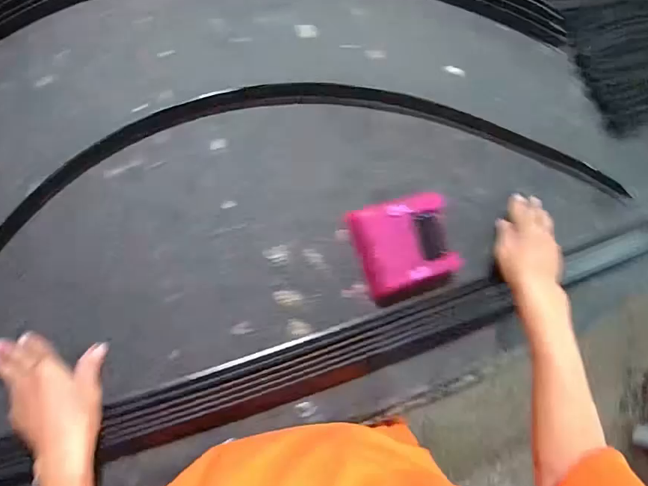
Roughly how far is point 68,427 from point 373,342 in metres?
0.332

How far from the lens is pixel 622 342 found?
1.678 meters

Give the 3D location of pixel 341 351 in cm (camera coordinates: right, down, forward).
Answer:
(2.0, 11.9, 50.0)

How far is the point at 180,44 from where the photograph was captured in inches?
19.66

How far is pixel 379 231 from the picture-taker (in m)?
0.499

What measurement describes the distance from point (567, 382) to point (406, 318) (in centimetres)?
20.0

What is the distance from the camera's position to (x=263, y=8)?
1.738 ft

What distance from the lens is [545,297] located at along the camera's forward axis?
46.2 centimetres

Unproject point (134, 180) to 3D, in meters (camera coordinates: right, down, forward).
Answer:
(-0.204, -0.073, 0.471)

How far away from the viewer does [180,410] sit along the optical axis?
44.3 centimetres

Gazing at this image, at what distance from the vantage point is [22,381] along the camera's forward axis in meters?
0.343

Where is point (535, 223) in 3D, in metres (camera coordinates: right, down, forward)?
(0.276, -0.033, 0.555)

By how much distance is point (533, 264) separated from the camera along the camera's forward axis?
1.609ft

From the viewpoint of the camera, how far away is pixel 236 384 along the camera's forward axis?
465 mm
